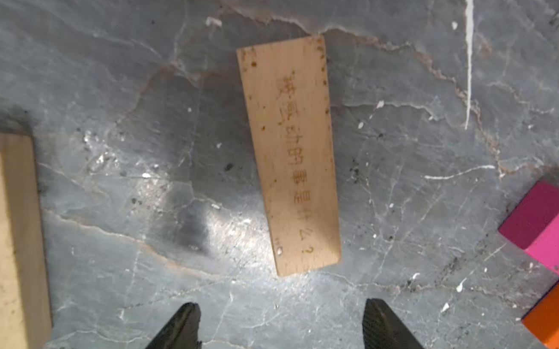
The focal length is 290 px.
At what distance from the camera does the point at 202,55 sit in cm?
8.9

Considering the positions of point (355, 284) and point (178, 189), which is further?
point (355, 284)

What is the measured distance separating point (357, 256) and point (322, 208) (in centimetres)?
4.1

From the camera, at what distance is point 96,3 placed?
80 mm

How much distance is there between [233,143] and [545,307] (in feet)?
0.605

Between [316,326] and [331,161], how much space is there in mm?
85

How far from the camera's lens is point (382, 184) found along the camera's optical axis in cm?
11.7

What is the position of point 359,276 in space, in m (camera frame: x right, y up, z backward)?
(0.037, -0.043, -0.132)

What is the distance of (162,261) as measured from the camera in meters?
0.114

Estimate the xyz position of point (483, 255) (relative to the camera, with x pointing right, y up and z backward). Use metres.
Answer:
(0.099, -0.037, -0.140)

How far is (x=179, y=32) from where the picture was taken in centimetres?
8.6

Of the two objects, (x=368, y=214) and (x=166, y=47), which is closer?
(x=166, y=47)

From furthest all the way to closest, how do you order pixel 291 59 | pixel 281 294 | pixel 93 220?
pixel 281 294 → pixel 93 220 → pixel 291 59

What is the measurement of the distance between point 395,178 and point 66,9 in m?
0.122

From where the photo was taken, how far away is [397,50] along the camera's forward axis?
0.098 m

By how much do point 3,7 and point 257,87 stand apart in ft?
0.236

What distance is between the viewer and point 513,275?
14.9cm

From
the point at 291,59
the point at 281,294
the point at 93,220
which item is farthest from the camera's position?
the point at 281,294

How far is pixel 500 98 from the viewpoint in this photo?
111 millimetres

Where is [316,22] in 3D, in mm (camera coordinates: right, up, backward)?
(12, 46, -91)

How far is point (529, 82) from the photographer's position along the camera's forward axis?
0.363ft

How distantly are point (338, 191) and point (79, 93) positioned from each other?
94mm
